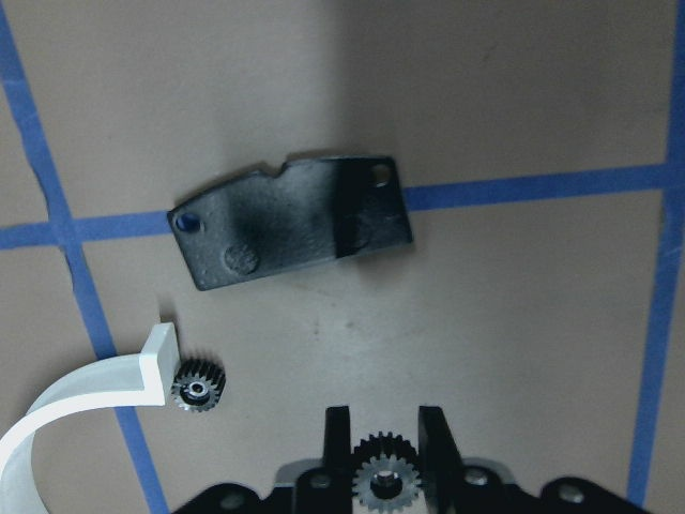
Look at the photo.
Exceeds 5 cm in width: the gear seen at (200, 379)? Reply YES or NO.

NO

